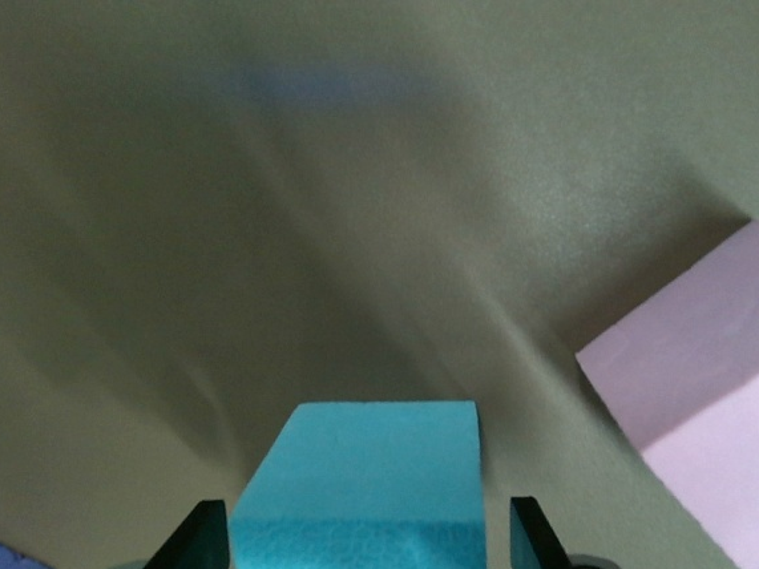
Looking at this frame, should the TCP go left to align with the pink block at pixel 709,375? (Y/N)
N

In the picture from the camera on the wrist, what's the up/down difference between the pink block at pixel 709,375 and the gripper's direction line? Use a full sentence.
On the wrist cam picture, the pink block at pixel 709,375 is away from where the fingers aim, vertically, by 55 millimetres up.

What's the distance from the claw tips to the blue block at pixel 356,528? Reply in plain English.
Straight-line range from the fingertips to the blue block at pixel 356,528: 54 millimetres.

